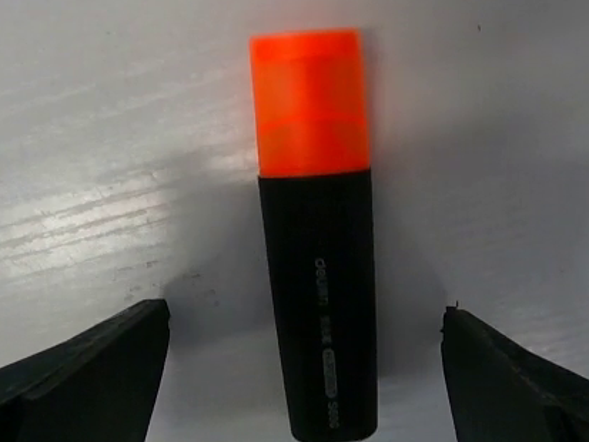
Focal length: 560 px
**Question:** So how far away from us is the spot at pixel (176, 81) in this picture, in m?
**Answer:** Close to 0.143 m.

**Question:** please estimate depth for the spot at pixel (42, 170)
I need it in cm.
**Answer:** 14.8 cm or so.

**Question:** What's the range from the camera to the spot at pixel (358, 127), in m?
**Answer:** Estimated at 0.131 m.

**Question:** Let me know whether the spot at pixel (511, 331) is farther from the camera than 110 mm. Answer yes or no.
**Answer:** Yes

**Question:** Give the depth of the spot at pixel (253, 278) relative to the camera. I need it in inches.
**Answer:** Roughly 5.9 in from the viewpoint.

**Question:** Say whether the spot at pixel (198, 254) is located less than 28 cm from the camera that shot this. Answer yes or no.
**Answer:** Yes

